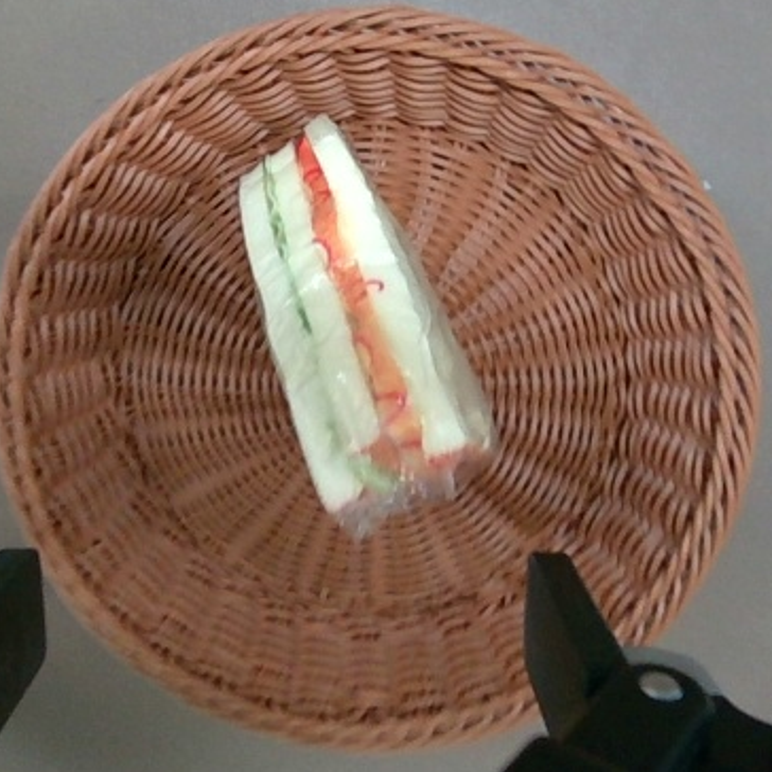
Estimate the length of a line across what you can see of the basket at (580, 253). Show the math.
True size ≈ 28.9 cm
Edges: (55, 584), (688, 169)
Size in pixels = √((688 − 55)² + (584 − 169)²) = 757 px
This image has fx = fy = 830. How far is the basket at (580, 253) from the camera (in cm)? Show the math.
Depth = focal length × true size ÷ size in pixels = 830 × 28.9 ÷ 757 = 31.7 cm
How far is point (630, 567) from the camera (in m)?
0.33
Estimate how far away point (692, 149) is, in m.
0.34
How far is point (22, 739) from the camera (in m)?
0.40
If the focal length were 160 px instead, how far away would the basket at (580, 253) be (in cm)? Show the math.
Depth = focal length × true size ÷ size in pixels = 160 × 28.9 ÷ 757 = 6.1 cm
